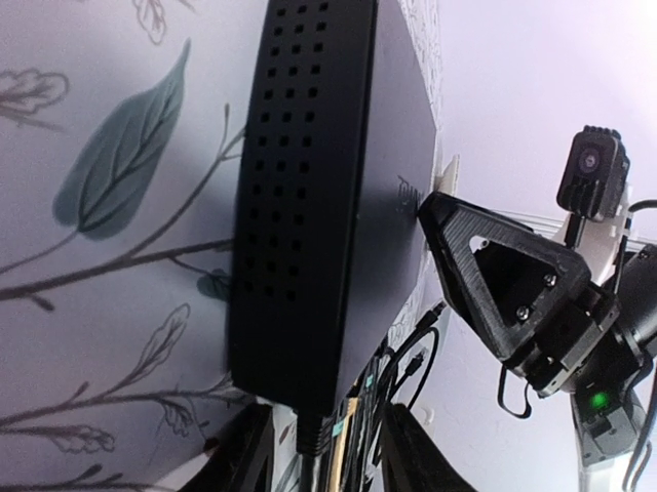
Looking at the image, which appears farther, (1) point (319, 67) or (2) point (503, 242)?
(2) point (503, 242)

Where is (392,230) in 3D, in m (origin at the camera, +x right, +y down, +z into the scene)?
(0.019, -0.003, 0.096)

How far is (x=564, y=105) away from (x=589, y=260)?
463 mm

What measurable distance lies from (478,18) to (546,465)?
0.95m

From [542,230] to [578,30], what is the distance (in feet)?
1.57

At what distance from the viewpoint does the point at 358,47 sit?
0.193ft

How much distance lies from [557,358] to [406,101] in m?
0.14

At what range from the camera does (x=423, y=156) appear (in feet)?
0.46

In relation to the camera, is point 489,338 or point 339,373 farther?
point 489,338

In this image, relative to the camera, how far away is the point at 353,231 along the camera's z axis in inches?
2.44

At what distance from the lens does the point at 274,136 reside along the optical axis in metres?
0.07

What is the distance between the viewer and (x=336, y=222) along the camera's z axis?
0.06 metres

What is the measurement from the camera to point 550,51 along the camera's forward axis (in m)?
0.49

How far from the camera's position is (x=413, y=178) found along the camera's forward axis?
0.396 feet

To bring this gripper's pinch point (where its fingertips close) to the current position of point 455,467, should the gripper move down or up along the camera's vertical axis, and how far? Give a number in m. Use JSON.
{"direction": "down", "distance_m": 0.443}

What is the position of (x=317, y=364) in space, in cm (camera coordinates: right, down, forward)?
(-0.2, 2.4, 6.5)

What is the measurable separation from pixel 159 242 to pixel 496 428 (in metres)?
0.81

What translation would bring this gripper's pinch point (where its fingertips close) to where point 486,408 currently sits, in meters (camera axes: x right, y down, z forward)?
(0.352, 0.315, 0.561)

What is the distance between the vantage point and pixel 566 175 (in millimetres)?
175

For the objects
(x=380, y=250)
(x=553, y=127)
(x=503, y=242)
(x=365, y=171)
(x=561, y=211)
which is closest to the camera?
(x=365, y=171)

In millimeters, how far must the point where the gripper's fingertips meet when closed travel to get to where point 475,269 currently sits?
91

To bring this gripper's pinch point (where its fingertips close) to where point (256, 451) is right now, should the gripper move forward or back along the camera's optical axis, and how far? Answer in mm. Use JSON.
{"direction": "back", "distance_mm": 22}

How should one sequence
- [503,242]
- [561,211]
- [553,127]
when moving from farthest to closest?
[561,211]
[553,127]
[503,242]

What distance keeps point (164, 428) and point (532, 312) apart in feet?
0.52

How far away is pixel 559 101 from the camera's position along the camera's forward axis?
1.557 ft

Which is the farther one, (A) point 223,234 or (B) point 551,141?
(B) point 551,141

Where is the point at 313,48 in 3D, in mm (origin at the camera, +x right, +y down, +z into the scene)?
(-2, -38, 62)
